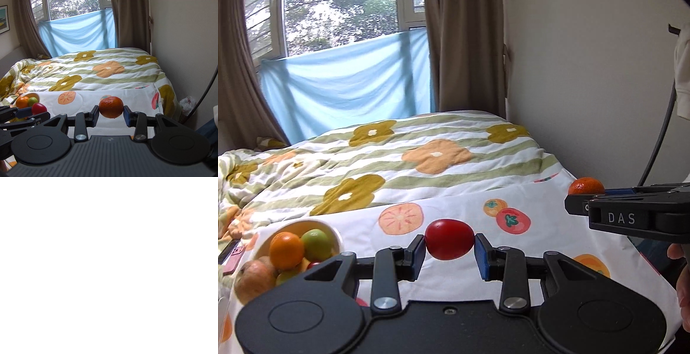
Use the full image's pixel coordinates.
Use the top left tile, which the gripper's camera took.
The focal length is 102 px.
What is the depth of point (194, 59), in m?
0.53
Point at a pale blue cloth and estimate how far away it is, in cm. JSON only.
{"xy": [78, 32], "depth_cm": 142.3}
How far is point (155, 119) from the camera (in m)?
0.09
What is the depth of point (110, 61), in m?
1.02
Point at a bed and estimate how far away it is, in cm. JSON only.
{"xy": [95, 76], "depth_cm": 83.0}
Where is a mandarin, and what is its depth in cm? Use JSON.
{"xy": [111, 107], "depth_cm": 12.7}
